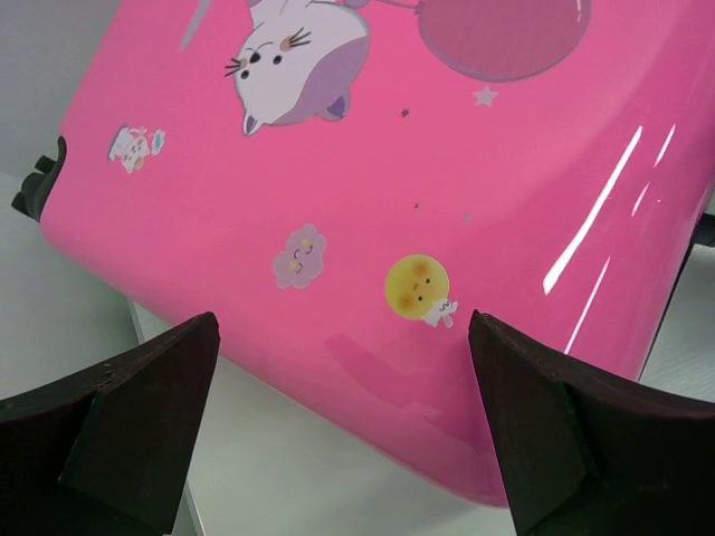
Camera distance of the spot at (150, 345)? Use millimeters. Answer in a sentence.
Answer: It's roughly 113 millimetres from the lens.
Now find how far the spot at (150, 345) is from the spot at (154, 225). Use millimeters. Tell me briefly.
Answer: 141 millimetres
Tell me the distance from the viewpoint to the spot at (337, 117). Use millimeters. Answer in a sentence.
Answer: The depth is 211 millimetres.
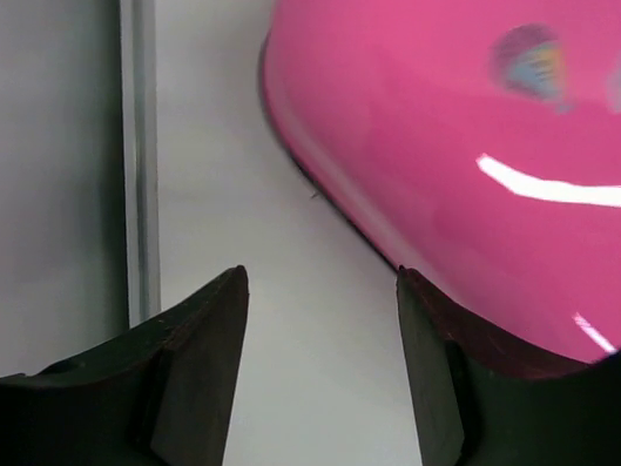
Camera distance of the spot at (201, 217)? Use millimeters. Answer in a sentence.
Answer: It's roughly 380 millimetres from the lens.
Now find how far the spot at (616, 247) is from the spot at (120, 96). Use millimeters. Tell me briefly.
Answer: 411 millimetres
Tell me the distance from the viewpoint to the spot at (402, 60). Use millimeters. Answer in a sentence.
Answer: The depth is 281 millimetres.
